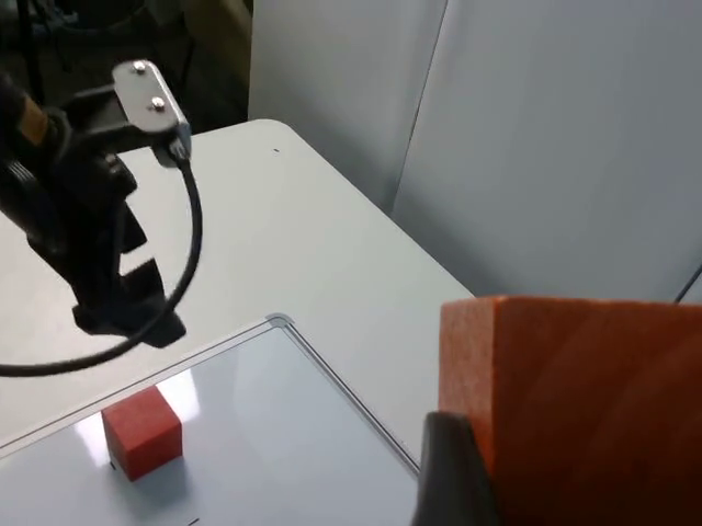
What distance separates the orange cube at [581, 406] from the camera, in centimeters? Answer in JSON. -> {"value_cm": 9.7}
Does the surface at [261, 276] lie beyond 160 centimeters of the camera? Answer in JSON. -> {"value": false}
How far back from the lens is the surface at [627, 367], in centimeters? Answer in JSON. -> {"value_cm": 9.7}
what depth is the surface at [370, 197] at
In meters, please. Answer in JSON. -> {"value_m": 1.020}
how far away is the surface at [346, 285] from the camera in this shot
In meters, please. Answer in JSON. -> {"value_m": 0.808}
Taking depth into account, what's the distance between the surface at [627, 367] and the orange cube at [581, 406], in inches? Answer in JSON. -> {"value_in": 0.3}
